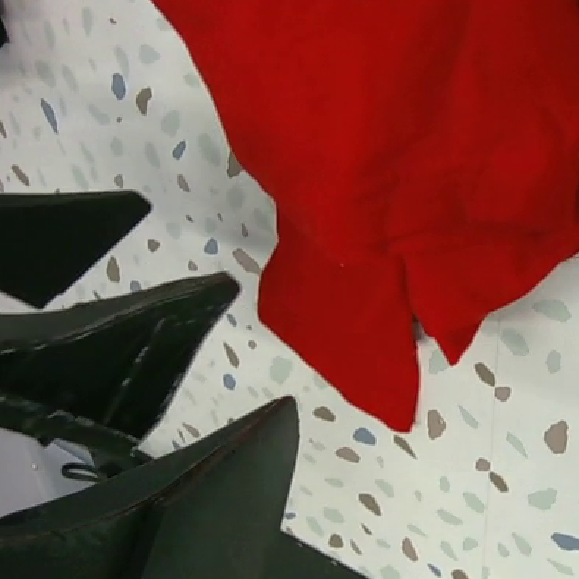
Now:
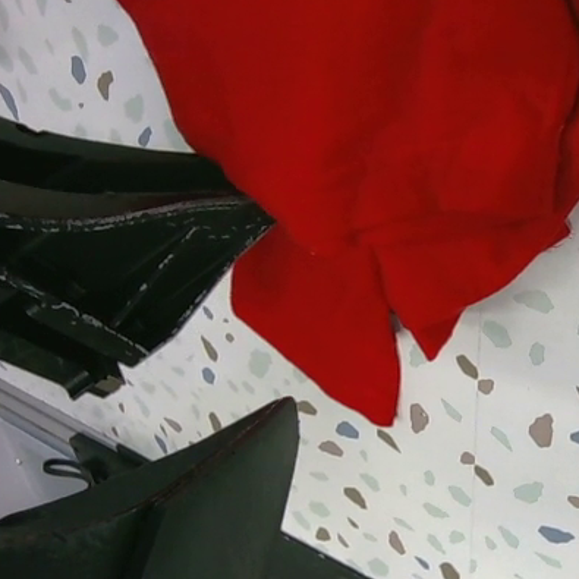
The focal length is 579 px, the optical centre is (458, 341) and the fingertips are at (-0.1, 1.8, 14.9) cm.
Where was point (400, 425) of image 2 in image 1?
[417, 431]
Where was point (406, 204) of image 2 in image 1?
[435, 215]
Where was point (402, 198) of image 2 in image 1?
[432, 209]
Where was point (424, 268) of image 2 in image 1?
[449, 276]
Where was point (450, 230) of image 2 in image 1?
[476, 240]
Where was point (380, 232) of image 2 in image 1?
[408, 242]
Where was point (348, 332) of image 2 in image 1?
[370, 338]
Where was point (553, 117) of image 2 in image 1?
[575, 135]
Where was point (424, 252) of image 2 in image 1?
[450, 261]
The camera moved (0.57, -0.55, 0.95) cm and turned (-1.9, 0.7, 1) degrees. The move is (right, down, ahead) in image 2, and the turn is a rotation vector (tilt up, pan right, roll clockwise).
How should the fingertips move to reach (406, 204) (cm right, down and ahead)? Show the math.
Match in image 1: (435, 215)
Lens distortion: small
With the camera's turn undone = (435, 215) rotated by (1.9, -0.7, -1) degrees = (425, 195)
Shift in x = 425 - 406 = 19 px
Pixels from centre = 425 - 458 = -33 px
Depth = (focal length * move right - pixels from centre * move ahead) / shift = (579 * 0.57 - (-33) * 0.95) / 19 = (330.03 - (-31.35)) / 19 = 361.38 / 19 = 19.0 cm
Right of the camera = (x - centre x) * depth / focal length = (406 - 458) * 19.0 / 579 = -1.7 cm
Down from the camera = (y - centre y) * depth / focal length = (204 - 341) * 19.0 / 579 = -4.5 cm
Offset = (right, down, depth) - fingertips = (-1.7, -4.5, 19.0) - (-0.1, 1.8, 14.9) = (-1.6, -6.3, 4.1) cm
Between the fingers? no
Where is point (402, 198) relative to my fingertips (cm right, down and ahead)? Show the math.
Match in image 1: (432, 209)
Lens distortion: small
With the camera's turn undone = (432, 209) rotated by (1.9, -0.7, -1) degrees = (422, 189)
Shift in x = 422 - 402 = 20 px
Pixels from centre = 422 - 458 = -36 px
Depth = (focal length * move right - pixels from centre * move ahead) / shift = (579 * 0.57 - (-36) * 0.95) / 20 = (330.03 - (-34.2)) / 20 = 364.23 / 20 = 18.2 cm
Right of the camera = (x - centre x) * depth / focal length = (402 - 458) * 18.2 / 579 = -1.8 cm
Down from the camera = (y - centre y) * depth / focal length = (198 - 341) * 18.2 / 579 = -4.5 cm
Offset = (right, down, depth) - fingertips = (-1.8, -4.5, 18.2) - (-0.1, 1.8, 14.9) = (-1.7, -6.3, 3.3) cm
Between the fingers? no
